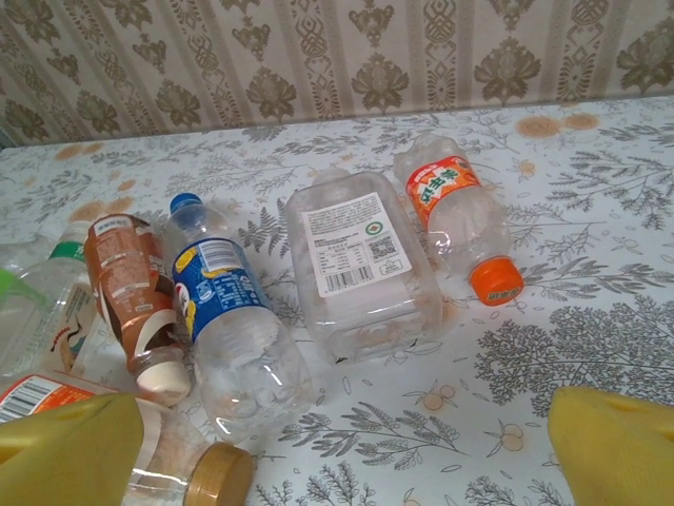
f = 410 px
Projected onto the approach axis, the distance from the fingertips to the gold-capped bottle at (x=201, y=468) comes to 2.8 in.
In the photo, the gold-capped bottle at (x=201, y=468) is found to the left of the gripper.
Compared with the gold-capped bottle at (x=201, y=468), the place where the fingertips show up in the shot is higher.
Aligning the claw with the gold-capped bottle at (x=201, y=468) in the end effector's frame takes 2.8 in to the left and 4.5 in down.
